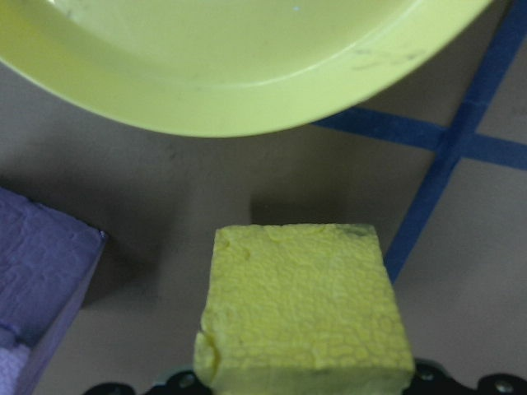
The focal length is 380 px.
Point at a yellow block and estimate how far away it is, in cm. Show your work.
Pixel: (300, 318)
Opposite edges: (205, 309), (397, 309)
Span in pixels = 397 - 205 = 192 px
Physical span ~ 5.5 cm
Distance from the camera = focal length * physical span / span in pixels = 380 * 5.5 / 192 = 10.9 cm
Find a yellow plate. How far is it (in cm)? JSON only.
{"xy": [189, 67], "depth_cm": 12.5}
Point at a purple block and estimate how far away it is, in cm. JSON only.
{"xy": [50, 251], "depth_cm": 14.8}
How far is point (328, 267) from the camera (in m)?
0.12
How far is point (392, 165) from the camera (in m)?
0.15
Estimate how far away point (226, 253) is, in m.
0.12
